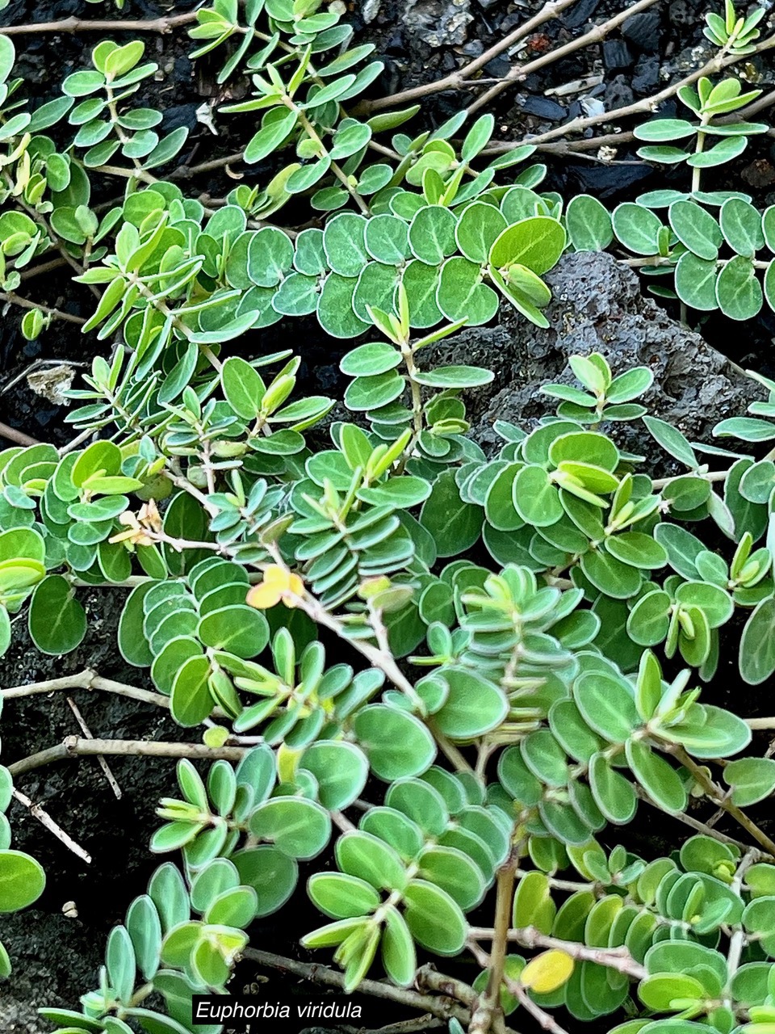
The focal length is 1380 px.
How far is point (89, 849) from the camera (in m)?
0.28
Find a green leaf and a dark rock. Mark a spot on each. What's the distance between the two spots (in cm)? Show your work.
Green leaf: at (450, 517), depth: about 25.9 cm
Dark rock: at (611, 333), depth: about 28.0 cm
Difference in the image plane: about 5.0 cm
Depth difference = 28.0 - 25.9 = 2.1 cm
Distance = sqrt(difference in the image plane^2 + depth difference^2) = sqrt(5.0^2 + 2.1^2) = 5.4 cm
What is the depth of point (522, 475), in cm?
24.4
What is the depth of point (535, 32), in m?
0.36
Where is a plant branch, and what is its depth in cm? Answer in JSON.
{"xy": [124, 750], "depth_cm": 25.2}
